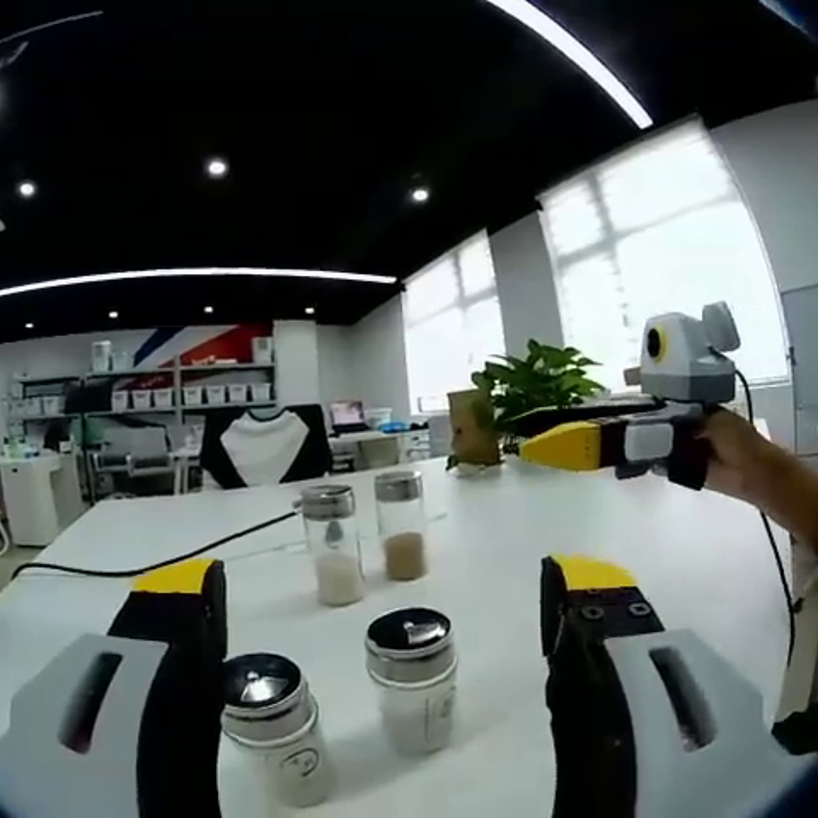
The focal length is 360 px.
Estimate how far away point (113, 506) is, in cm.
73.6
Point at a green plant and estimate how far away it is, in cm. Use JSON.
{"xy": [551, 375], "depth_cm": 90.3}
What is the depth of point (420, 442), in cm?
324.0
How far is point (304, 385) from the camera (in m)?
5.272
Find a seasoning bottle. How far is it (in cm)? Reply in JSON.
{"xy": [399, 489], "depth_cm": 38.8}
